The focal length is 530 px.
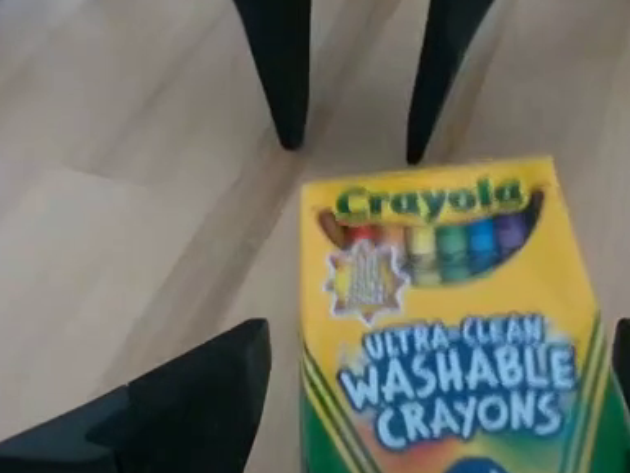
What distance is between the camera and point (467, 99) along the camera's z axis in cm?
18.9

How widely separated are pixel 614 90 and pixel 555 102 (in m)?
0.023

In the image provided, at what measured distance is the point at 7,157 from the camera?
0.212 metres

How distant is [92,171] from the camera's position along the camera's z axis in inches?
7.95

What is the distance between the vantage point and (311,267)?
0.135 m

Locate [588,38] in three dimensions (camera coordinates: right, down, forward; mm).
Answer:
(107, -78, 194)

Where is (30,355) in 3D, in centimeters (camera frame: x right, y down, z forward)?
(-8.3, 3.6, 16.8)

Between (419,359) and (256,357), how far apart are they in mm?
41

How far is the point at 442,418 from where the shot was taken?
4.42 inches

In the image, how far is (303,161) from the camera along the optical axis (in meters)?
0.187

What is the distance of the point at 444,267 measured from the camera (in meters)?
0.130

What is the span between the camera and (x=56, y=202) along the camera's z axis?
197 mm

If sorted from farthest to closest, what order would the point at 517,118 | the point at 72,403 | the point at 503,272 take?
the point at 517,118
the point at 72,403
the point at 503,272

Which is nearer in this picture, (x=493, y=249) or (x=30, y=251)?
(x=493, y=249)

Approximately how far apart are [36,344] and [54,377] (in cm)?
1.3

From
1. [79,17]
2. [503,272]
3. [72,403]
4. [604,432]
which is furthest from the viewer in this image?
[79,17]

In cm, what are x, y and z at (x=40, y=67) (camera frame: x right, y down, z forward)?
(-11.2, -6.9, 23.6)

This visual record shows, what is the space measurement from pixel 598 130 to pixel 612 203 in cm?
3.1

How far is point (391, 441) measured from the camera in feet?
0.367

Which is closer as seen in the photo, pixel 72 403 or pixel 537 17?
pixel 72 403

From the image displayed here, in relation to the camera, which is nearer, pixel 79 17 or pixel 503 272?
pixel 503 272

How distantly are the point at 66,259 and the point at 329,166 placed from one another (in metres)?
0.091

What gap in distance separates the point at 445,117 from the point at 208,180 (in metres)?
0.086
